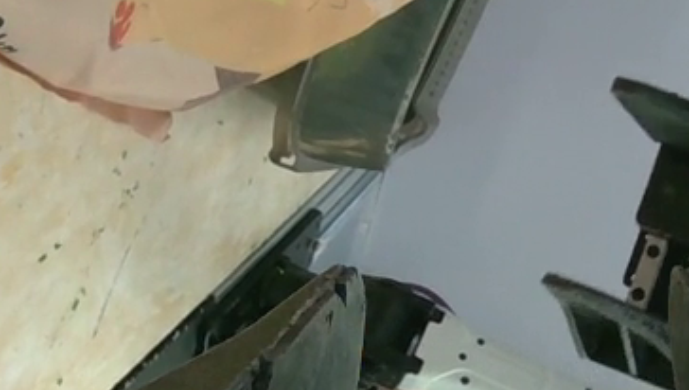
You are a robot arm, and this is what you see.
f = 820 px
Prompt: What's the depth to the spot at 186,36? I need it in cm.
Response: 32.9cm

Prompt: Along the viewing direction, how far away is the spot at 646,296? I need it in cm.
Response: 33.1cm

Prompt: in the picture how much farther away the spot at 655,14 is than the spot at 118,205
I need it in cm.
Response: 32.8cm

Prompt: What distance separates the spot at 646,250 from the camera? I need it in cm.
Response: 34.2cm

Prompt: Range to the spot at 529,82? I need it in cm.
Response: 88.6cm

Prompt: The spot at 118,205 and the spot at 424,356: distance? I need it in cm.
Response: 29.7cm

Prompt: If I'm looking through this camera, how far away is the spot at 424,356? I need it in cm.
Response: 66.5cm

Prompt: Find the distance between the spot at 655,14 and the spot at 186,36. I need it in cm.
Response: 61.2cm

